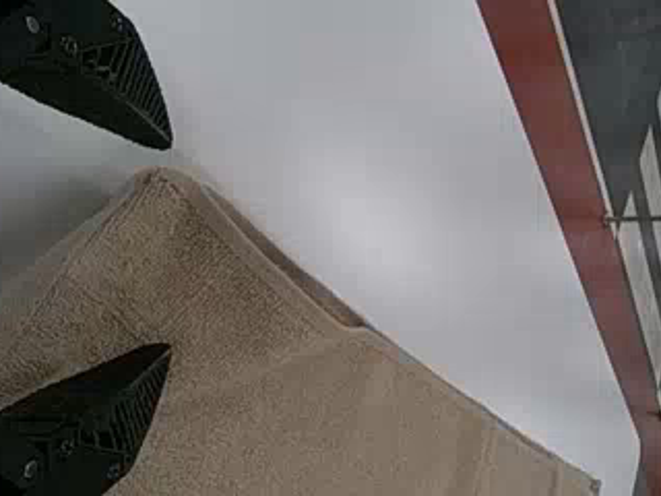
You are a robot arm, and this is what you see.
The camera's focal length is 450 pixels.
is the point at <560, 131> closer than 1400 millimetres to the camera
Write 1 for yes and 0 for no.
0

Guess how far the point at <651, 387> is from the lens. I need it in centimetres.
About 425.1 centimetres from the camera.

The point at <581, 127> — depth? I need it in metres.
Looks like 2.855 metres.

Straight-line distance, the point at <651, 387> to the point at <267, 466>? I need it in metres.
I'd say 5.247 metres.

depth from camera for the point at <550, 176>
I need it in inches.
Approximately 99.3 inches.

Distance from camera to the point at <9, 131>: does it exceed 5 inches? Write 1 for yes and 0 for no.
1

